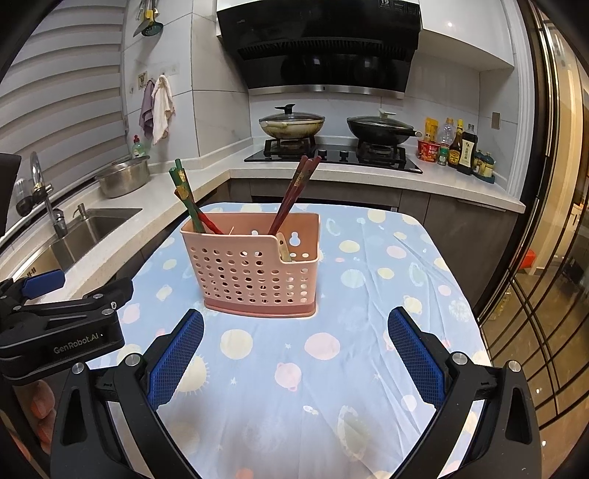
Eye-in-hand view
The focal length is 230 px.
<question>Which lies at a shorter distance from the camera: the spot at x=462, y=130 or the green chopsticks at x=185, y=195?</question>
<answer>The green chopsticks at x=185, y=195, by the look of it.</answer>
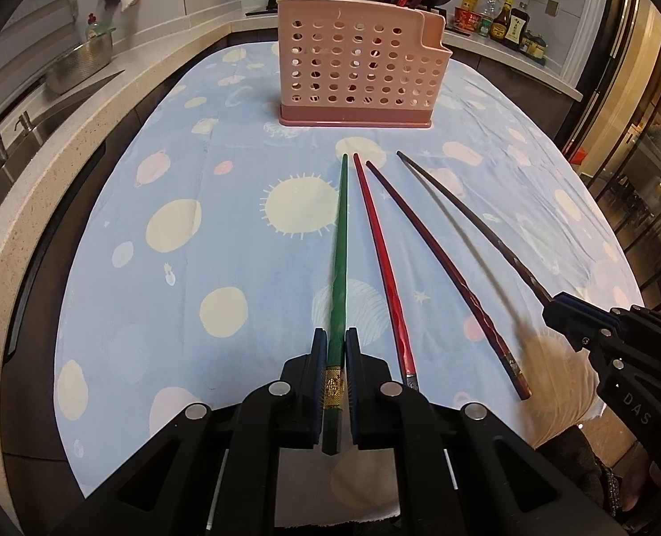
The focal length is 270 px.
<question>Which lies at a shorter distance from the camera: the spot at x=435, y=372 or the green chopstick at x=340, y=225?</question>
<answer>The spot at x=435, y=372, by the look of it.</answer>
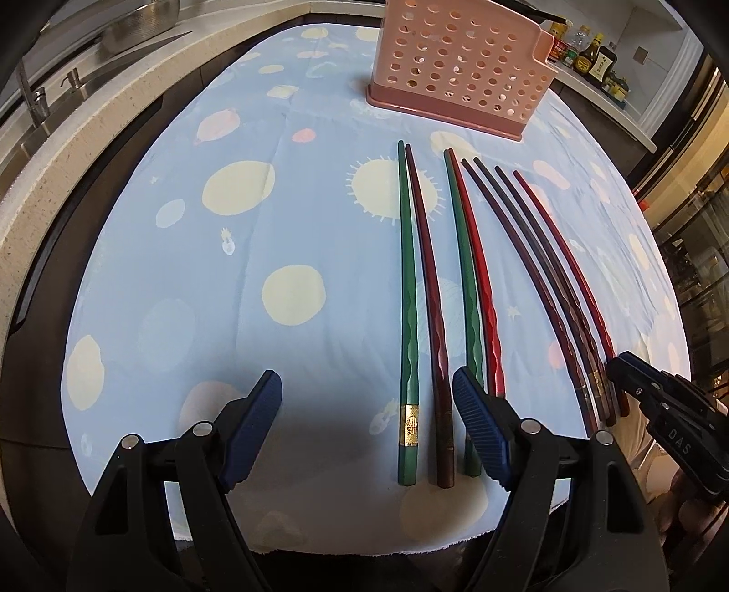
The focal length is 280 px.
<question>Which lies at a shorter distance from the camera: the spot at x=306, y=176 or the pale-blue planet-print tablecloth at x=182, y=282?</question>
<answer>The pale-blue planet-print tablecloth at x=182, y=282, by the look of it.</answer>
